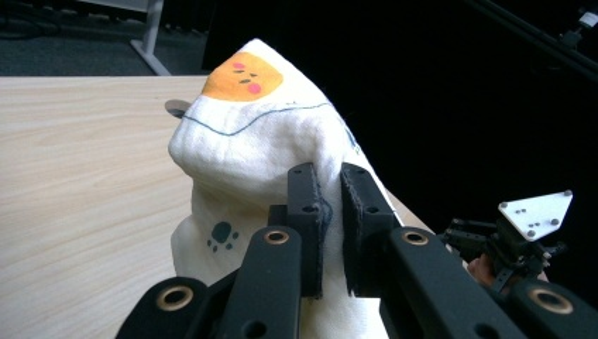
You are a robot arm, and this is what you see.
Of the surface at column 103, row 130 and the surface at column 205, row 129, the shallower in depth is the surface at column 205, row 129.
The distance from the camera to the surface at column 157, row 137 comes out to 382 millimeters.
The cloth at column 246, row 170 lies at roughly 113 millimeters from the camera.
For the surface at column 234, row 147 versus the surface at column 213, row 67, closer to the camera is the surface at column 234, row 147.
